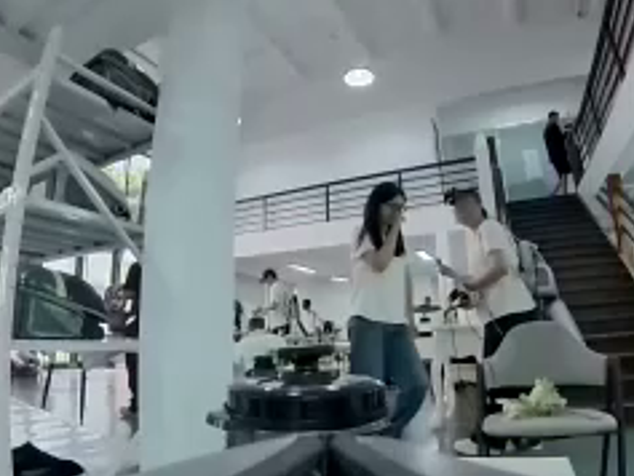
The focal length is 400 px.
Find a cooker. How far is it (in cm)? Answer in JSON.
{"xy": [308, 407], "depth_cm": 51.5}
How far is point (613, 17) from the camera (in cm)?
316.0
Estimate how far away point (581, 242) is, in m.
4.442
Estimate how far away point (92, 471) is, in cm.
107.5
